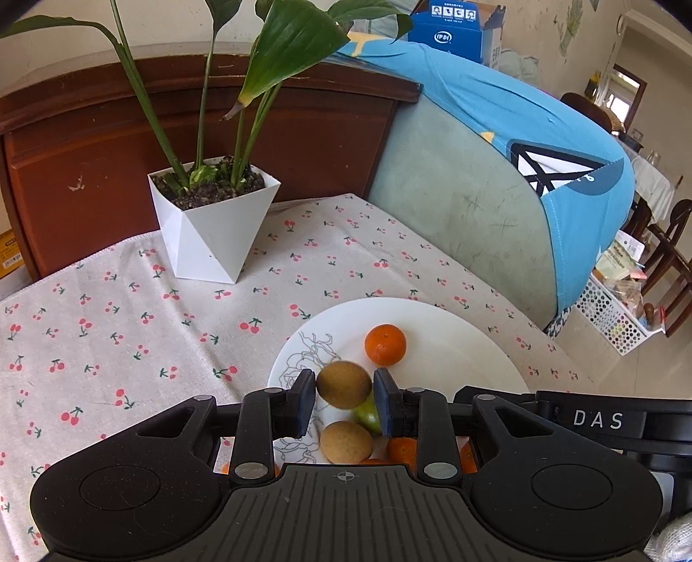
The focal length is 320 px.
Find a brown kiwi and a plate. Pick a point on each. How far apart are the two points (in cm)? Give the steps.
Brown kiwi: pixel (344, 383), depth ≈ 14.1 cm
Plate: pixel (450, 354), depth ≈ 25.7 cm
Offset in the image plane ≈ 8.7 cm
Depth offset = 25.7 − 14.1 = 11.6 cm
Distance = √(offset in the image plane² + depth offset²) = √(8.7² + 11.6²) = 14.5 cm
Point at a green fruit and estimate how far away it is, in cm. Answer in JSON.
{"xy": [366, 418], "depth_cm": 18.1}
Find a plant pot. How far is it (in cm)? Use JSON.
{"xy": [207, 242], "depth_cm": 21.8}
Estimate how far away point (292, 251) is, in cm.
32.0
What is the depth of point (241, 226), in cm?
23.4
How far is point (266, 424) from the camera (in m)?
0.081
